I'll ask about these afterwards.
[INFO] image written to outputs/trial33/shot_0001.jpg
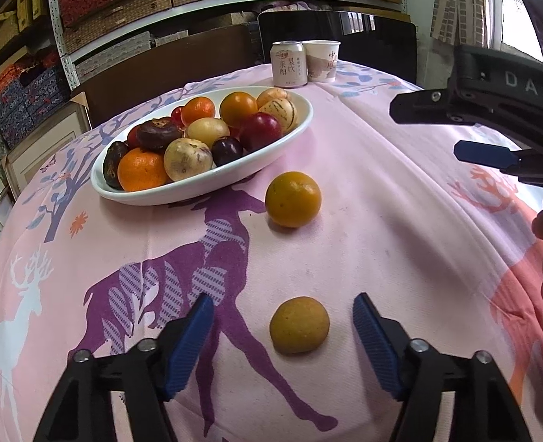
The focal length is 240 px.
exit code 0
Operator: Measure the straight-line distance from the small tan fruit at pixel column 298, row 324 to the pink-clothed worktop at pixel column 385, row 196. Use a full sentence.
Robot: The pink-clothed worktop at pixel column 385, row 196 lies at a distance from the small tan fruit at pixel column 298, row 324 of about 129 mm.
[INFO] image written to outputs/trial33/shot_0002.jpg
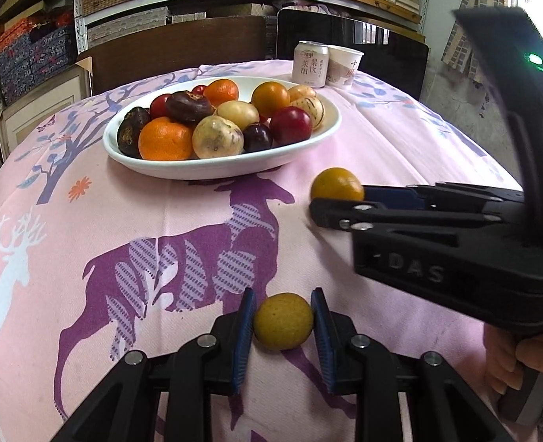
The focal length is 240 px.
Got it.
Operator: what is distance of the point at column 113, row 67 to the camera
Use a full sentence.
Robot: Looking through the camera, the point at column 113, row 67 is about 754 mm away.
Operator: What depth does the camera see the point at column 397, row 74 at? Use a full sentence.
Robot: The camera sees the point at column 397, row 74 at a depth of 1174 mm.
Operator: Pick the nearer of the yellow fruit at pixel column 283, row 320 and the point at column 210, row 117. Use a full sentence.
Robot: Between the yellow fruit at pixel column 283, row 320 and the point at column 210, row 117, the lens is nearest to the yellow fruit at pixel column 283, row 320.
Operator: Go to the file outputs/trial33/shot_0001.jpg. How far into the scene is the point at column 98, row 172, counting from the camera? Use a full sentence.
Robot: Relative to the camera, the point at column 98, row 172 sits at a depth of 213 mm.
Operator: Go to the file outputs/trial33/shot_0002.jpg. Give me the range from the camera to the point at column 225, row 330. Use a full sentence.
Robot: The point at column 225, row 330 appears at a camera distance of 87 mm.
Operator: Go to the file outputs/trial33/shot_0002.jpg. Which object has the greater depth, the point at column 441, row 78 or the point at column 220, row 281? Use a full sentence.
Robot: Between the point at column 441, row 78 and the point at column 220, row 281, the greater distance from the camera belongs to the point at column 441, row 78.
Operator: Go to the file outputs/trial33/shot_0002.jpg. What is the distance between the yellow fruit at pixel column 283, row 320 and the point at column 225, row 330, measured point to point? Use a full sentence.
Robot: Going straight from the yellow fruit at pixel column 283, row 320 to the point at column 225, row 330 covers 27 mm.
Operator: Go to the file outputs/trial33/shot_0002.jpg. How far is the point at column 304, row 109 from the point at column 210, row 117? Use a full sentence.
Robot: A string stretched from the point at column 304, row 109 to the point at column 210, row 117 would measure 95 mm.
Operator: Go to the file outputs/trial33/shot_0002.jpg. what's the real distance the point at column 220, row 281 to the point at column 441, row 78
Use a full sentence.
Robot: Going straight from the point at column 220, row 281 to the point at column 441, row 78 covers 1749 mm.
